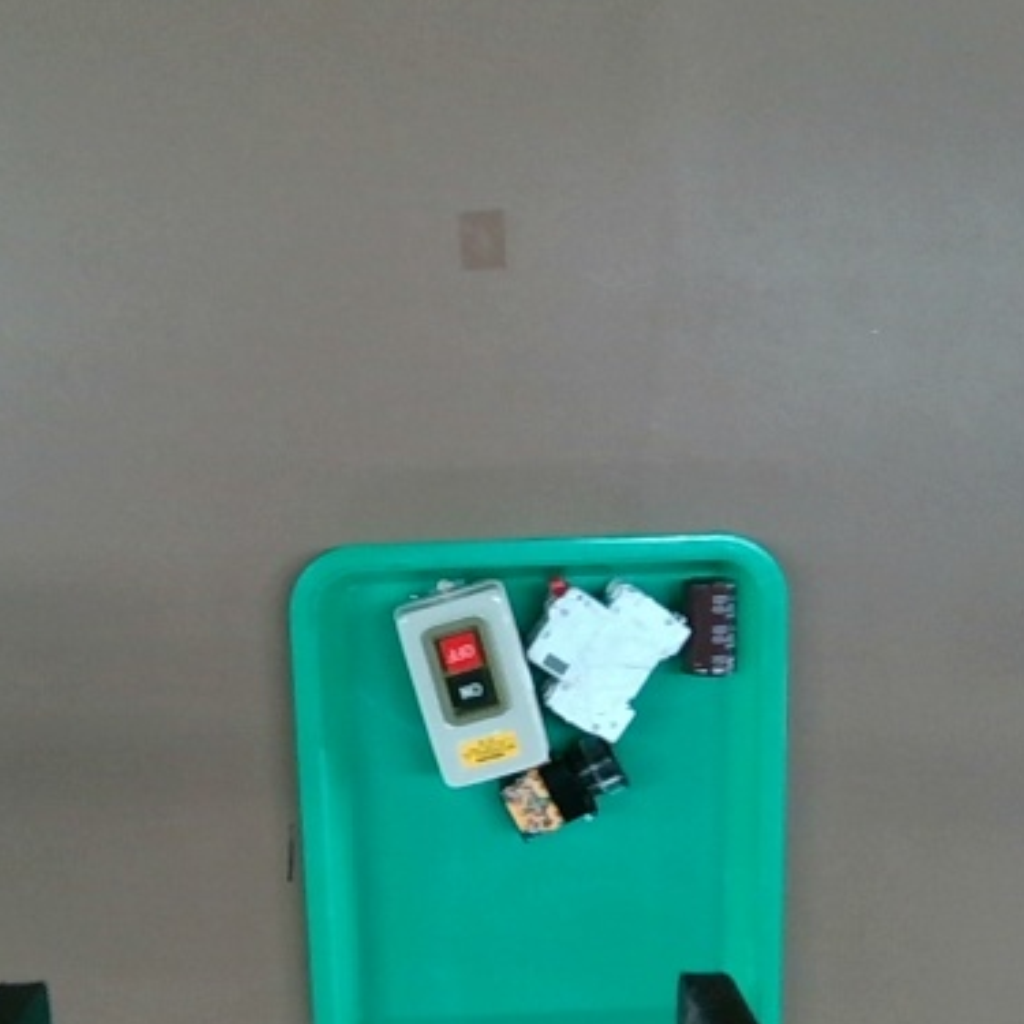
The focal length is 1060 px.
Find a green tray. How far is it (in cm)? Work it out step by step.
Location: (492, 968)
Endpoints: (302, 834), (782, 818)
Size in the image = √((782 - 302)² + (834 - 818)²) = 480 px
Real size ≈ 26.3 cm
Distance = focal length · real size / size in the image = 1060 · 26.3 / 480 = 58.1 cm
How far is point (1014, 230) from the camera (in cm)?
55.2
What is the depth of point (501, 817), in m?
0.603
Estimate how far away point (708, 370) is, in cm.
56.4
